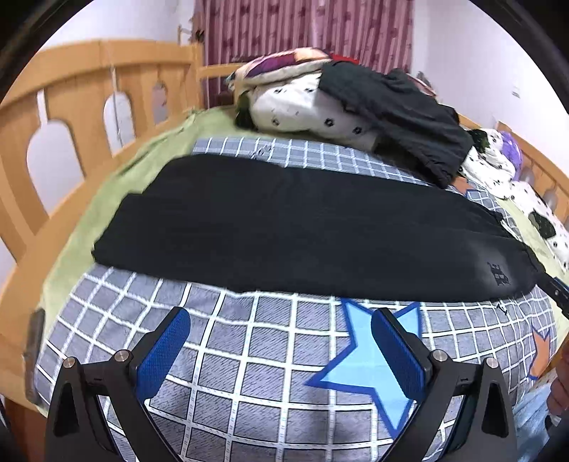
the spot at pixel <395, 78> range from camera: 0.471 meters
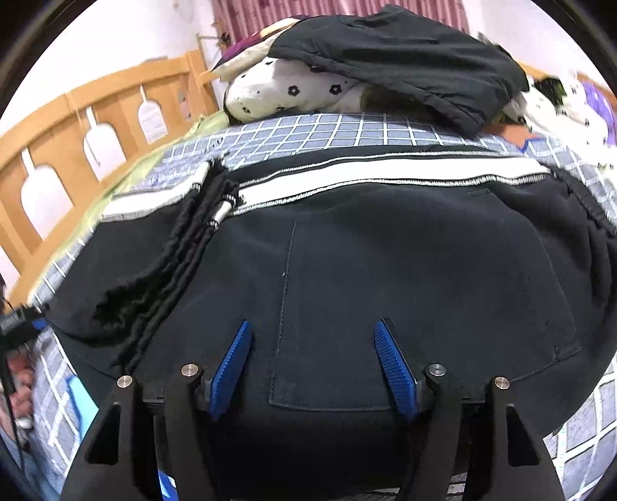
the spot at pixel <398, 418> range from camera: 0.075 meters
